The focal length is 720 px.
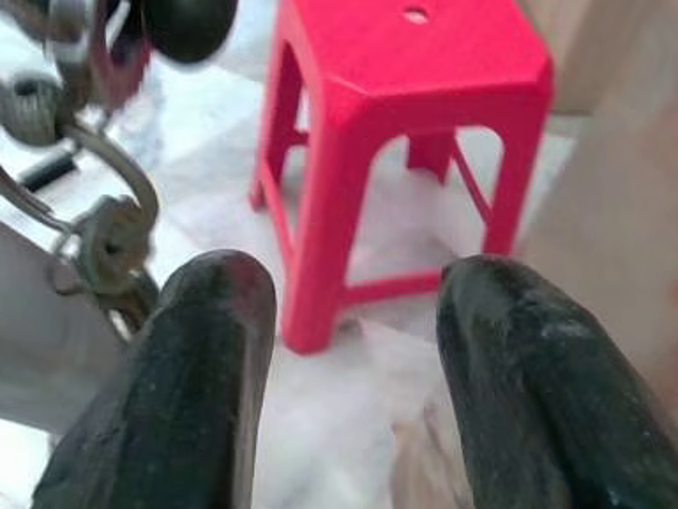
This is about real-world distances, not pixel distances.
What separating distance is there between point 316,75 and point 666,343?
1.802ft

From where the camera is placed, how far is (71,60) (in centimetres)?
11.0

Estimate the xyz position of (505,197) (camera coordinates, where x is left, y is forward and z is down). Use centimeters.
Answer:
(-19.9, 84.4, -6.8)

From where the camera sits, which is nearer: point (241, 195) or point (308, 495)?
point (308, 495)

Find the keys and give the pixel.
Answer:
(69, 211)

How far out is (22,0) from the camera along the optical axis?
0.119 meters

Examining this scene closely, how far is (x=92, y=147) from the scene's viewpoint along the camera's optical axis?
13.1 centimetres

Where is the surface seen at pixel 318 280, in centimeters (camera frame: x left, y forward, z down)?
(2.5, 86.9, 3.2)

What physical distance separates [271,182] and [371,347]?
11.02 inches

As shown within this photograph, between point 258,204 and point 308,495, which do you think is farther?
point 258,204

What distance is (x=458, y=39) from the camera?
0.788 m

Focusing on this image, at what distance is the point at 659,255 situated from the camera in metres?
0.268

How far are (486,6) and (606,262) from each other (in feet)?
2.002

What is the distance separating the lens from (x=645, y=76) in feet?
0.932

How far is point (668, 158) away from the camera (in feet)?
0.876

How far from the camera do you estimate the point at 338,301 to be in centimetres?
90.4

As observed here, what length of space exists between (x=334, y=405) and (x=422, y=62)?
0.469m

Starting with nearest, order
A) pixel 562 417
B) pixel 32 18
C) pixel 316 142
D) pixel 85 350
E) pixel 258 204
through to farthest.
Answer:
pixel 562 417
pixel 32 18
pixel 85 350
pixel 316 142
pixel 258 204
